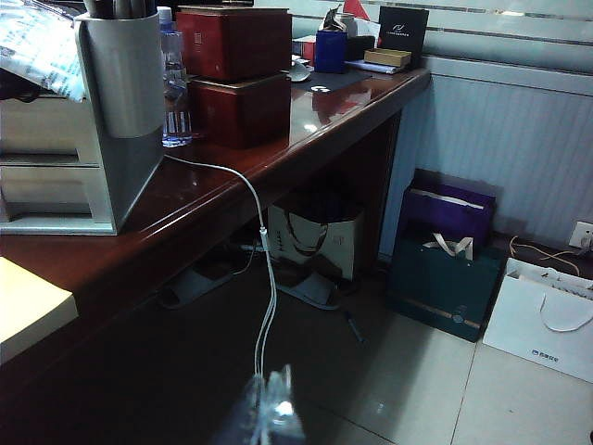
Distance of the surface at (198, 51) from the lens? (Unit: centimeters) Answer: 58.1cm.
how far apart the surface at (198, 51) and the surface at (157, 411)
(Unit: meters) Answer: 0.813m.
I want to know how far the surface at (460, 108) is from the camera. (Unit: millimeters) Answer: 1255mm.
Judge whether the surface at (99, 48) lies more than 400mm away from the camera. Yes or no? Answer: No.
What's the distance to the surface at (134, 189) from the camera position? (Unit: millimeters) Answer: 439mm.
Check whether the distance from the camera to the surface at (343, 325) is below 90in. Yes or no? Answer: Yes.
